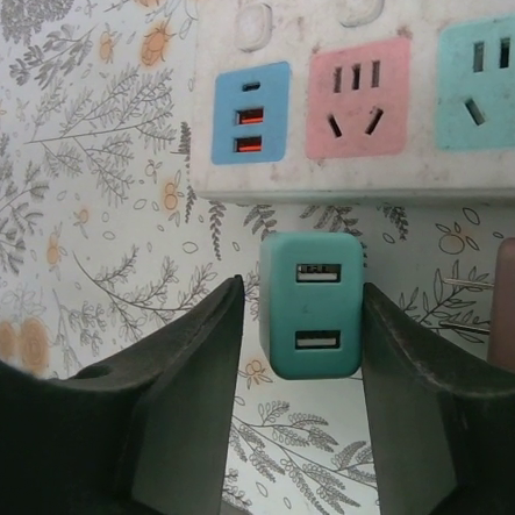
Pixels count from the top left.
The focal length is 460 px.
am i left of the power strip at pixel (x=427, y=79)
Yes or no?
yes
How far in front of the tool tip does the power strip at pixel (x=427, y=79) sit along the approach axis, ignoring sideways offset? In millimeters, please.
31
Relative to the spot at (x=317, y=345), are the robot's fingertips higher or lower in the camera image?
higher
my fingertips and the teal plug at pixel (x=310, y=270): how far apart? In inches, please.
1.0
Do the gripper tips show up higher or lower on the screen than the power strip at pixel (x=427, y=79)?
lower
